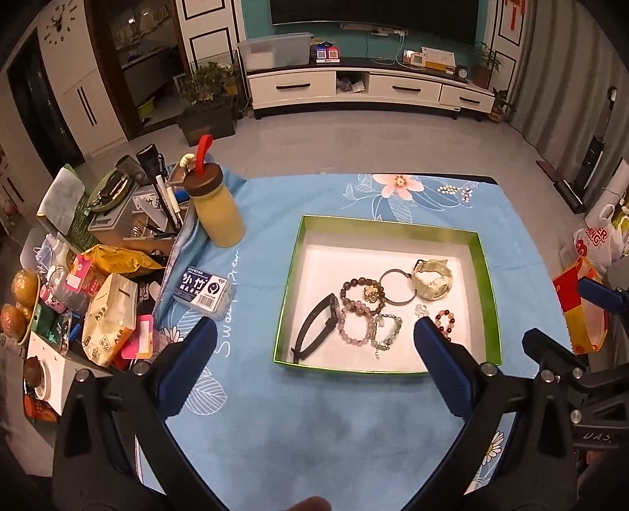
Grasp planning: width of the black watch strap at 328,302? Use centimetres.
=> around 3.6 cm
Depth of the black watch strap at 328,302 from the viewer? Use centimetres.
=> around 32.9 cm
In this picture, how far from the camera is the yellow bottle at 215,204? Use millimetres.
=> around 337 mm
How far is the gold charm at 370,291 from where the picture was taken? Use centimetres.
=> around 33.4 cm
